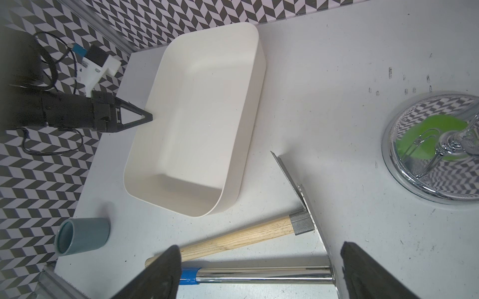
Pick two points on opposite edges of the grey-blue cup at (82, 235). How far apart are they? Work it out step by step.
True size ≈ 7.7 cm
Edges: (79, 218), (85, 251)
Size in pixels = √((85 − 79)² + (251 − 218)²) = 34 px
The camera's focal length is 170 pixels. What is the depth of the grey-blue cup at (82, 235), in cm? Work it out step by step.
Distance = focal length × true size ÷ size in pixels = 170 × 7.7 ÷ 34 = 38.5 cm
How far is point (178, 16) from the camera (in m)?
0.47
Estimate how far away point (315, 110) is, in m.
0.32
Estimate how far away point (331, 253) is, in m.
0.25
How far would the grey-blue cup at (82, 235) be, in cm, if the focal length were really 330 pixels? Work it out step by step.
Distance = focal length × true size ÷ size in pixels = 330 × 7.7 ÷ 34 = 74.7 cm
